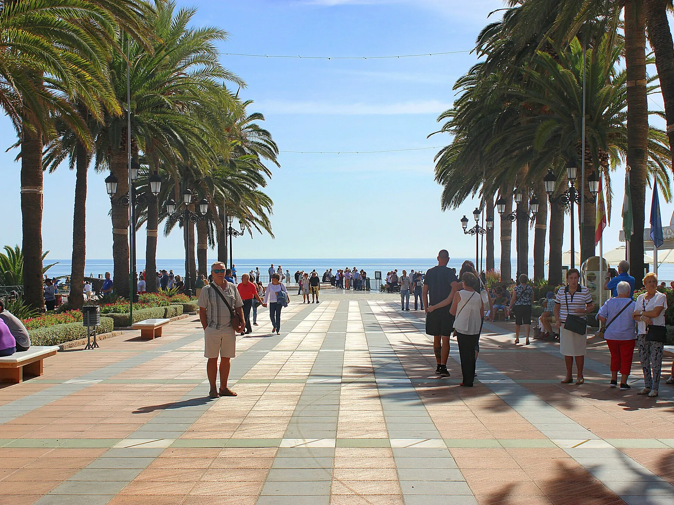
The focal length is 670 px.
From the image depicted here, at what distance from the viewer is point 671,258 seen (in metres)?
38.0

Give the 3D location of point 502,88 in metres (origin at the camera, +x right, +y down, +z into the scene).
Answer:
(6.09, -6.06, 24.81)

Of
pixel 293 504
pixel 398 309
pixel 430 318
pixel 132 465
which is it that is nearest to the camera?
pixel 293 504

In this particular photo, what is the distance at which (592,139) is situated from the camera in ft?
75.1

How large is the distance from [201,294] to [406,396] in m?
3.00

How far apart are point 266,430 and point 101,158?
21.1 m

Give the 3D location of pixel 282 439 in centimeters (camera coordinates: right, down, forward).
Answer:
(-53, 182, 655)

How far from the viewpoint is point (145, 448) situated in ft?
20.4

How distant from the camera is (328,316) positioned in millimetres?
25908

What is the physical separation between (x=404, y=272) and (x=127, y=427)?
2701cm

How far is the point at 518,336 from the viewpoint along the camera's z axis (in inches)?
632

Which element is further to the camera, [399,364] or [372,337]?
[372,337]

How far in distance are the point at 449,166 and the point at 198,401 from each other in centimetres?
2997

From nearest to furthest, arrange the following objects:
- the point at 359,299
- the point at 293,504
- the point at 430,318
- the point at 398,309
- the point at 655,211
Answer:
1. the point at 293,504
2. the point at 430,318
3. the point at 655,211
4. the point at 398,309
5. the point at 359,299

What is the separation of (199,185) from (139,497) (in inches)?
1184

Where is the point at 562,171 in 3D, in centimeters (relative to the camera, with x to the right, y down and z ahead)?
(838, -303, 2502)

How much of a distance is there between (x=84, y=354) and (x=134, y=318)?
6.50 m

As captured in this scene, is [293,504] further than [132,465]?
No

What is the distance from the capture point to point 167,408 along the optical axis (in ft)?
26.4

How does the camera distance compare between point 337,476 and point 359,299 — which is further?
point 359,299

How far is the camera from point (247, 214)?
41.2 metres

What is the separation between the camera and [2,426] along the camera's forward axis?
7.19 metres

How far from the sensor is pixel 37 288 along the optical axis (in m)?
17.1
